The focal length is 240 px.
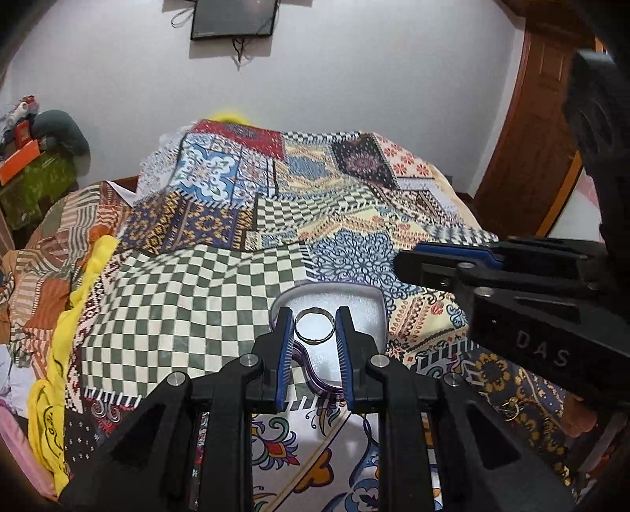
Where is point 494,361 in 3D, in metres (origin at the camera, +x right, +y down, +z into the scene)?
(0.163, 0.098, 0.159)

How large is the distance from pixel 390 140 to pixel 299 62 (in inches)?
29.96

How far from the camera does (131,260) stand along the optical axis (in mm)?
241

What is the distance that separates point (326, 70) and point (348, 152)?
76.5 cm

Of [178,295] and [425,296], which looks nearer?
[178,295]

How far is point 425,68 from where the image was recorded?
41.48 inches

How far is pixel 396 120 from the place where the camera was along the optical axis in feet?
4.272

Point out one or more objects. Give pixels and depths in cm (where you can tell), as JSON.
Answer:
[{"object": "plain silver ring", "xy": [314, 327]}, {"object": "patchwork bedspread", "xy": [189, 284], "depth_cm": 21.8}, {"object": "dark screen", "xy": [232, 17]}]

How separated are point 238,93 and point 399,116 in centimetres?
96.6

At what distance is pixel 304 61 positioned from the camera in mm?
947

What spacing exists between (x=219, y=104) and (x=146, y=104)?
41.6cm

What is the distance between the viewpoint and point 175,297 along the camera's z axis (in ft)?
0.655

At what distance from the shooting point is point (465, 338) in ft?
0.575

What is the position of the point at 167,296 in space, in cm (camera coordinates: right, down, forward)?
(-14.0, 4.1, 19.6)

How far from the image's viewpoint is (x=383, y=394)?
64mm

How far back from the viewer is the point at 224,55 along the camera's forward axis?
2.690ft

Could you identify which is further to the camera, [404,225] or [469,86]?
[469,86]

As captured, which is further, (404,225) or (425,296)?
(404,225)
